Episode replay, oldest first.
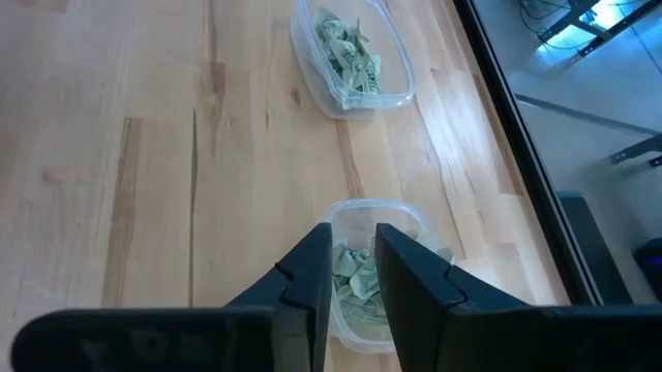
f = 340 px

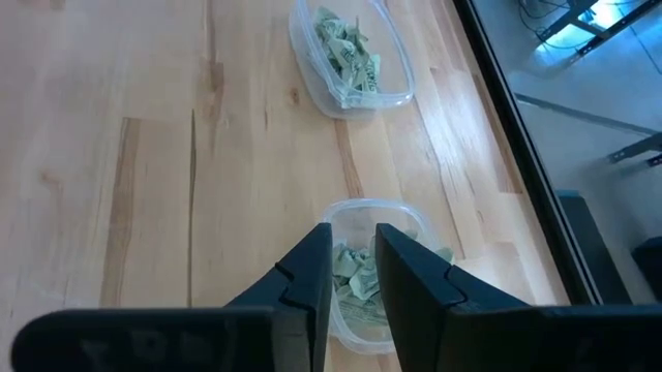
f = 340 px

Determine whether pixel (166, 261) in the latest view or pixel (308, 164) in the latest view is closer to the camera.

pixel (166, 261) in the latest view

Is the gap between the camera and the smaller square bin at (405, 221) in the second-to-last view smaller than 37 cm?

Yes

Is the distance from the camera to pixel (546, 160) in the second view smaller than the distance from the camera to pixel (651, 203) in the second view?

Yes

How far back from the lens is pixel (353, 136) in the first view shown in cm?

30.6

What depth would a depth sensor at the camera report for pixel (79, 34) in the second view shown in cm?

23.4

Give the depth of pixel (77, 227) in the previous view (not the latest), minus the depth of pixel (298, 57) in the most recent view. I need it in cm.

-12.7

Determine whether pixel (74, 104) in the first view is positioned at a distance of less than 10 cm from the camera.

No

